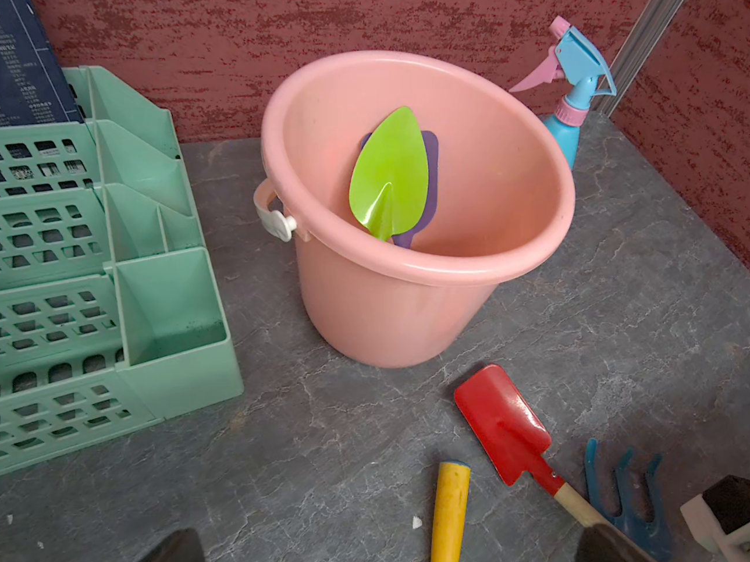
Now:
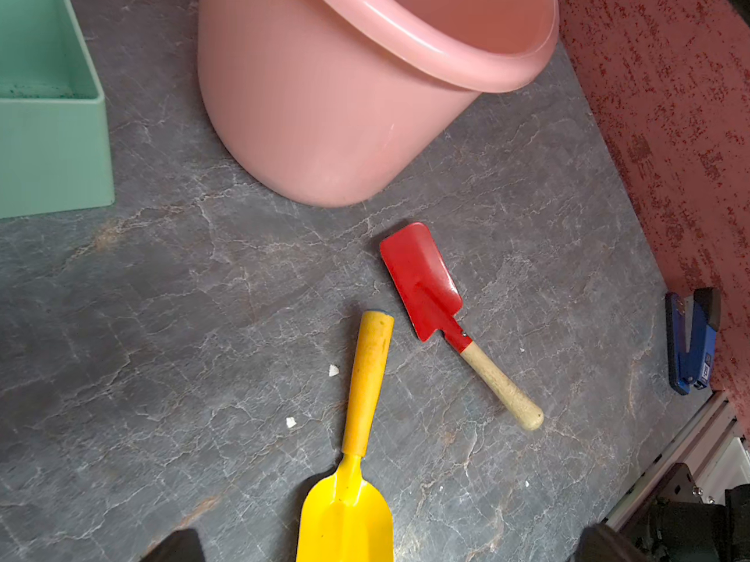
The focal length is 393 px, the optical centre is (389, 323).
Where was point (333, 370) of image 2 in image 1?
[416, 522]
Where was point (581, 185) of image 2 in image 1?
[689, 285]
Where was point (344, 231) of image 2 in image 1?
[422, 383]
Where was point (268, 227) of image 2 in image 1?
[355, 391]
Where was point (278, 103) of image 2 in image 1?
[347, 309]
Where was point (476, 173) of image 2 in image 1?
[555, 300]
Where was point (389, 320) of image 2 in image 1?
[464, 470]
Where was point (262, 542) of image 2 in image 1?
out of view
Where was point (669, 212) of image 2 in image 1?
out of view
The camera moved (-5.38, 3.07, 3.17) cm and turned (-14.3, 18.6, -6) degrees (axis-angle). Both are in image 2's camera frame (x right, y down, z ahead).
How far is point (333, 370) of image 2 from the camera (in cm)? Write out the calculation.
Match in image 1: (416, 522)
Lens distortion: small, but non-square pixels can throw off triangulation
Depth ≈ 30.3 cm
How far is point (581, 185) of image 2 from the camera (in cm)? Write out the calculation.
Match in image 1: (689, 285)
Lens distortion: small, but non-square pixels can throw off triangulation
Depth ≈ 58.0 cm
